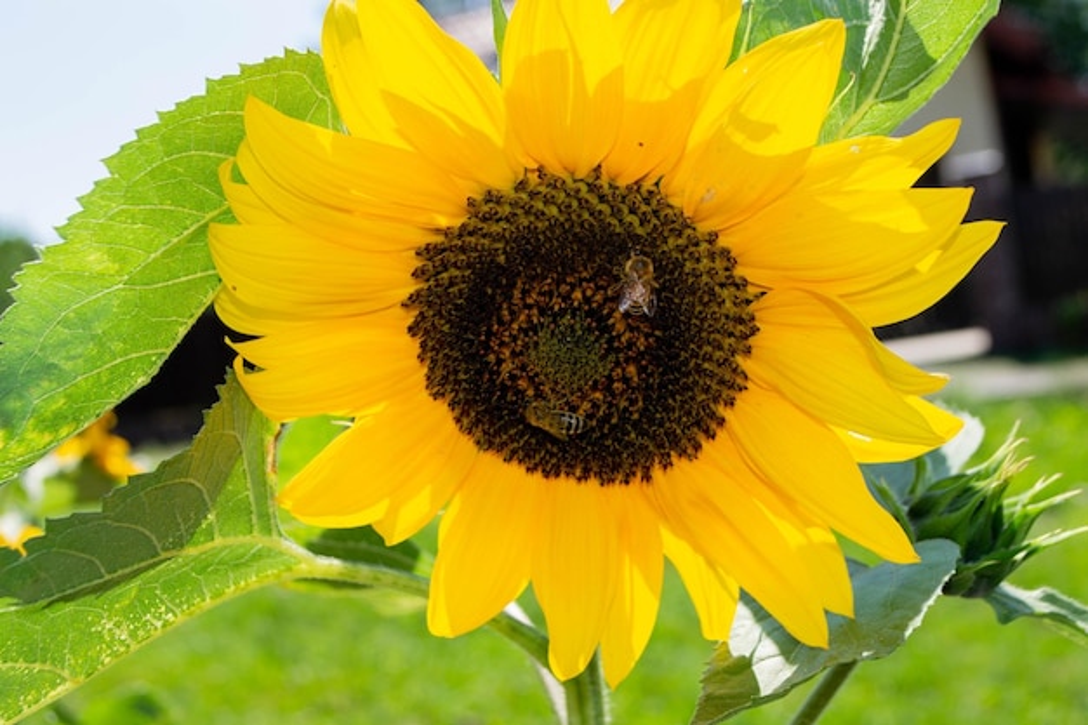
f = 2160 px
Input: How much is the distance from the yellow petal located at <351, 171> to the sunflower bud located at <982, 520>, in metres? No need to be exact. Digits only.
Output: 0.20
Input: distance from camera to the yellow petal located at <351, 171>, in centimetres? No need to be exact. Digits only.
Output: 50
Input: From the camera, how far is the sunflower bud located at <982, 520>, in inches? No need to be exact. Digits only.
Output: 22
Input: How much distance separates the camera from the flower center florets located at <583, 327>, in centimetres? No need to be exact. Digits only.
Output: 56
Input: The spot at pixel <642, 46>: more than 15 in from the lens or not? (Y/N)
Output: Y
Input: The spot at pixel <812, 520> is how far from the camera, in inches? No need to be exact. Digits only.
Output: 21
